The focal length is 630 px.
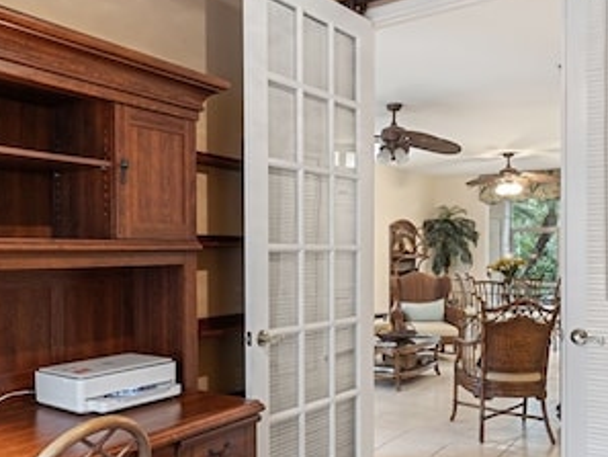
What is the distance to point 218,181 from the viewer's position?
2997 millimetres

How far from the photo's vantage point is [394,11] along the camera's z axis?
315 cm

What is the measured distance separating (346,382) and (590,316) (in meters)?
1.08

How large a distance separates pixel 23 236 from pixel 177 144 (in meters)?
0.62

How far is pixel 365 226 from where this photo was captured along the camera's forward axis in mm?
3127

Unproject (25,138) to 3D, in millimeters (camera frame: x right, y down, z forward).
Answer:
(-953, -306, 2091)

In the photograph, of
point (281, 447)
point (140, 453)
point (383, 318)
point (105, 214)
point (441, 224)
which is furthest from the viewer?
point (441, 224)

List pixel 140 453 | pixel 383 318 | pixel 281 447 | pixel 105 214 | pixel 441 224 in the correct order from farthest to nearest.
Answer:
pixel 441 224 → pixel 383 318 → pixel 281 447 → pixel 105 214 → pixel 140 453

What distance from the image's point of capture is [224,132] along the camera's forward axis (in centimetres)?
302

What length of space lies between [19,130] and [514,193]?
684 cm

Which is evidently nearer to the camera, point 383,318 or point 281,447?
point 281,447

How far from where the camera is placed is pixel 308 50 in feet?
9.10

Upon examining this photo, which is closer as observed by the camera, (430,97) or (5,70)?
(5,70)

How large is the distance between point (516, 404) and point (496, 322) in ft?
4.84

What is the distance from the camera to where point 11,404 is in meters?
1.99

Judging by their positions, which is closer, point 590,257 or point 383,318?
point 590,257

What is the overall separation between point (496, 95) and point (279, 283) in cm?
368

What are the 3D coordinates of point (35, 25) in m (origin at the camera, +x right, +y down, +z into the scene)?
(-0.75, -0.57, 1.72)

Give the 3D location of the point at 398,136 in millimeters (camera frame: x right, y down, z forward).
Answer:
(743, -738, 5198)

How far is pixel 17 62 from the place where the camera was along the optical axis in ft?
5.73

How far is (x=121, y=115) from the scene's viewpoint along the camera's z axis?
81.0 inches

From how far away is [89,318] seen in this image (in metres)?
2.29

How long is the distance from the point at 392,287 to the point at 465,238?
2.00 m
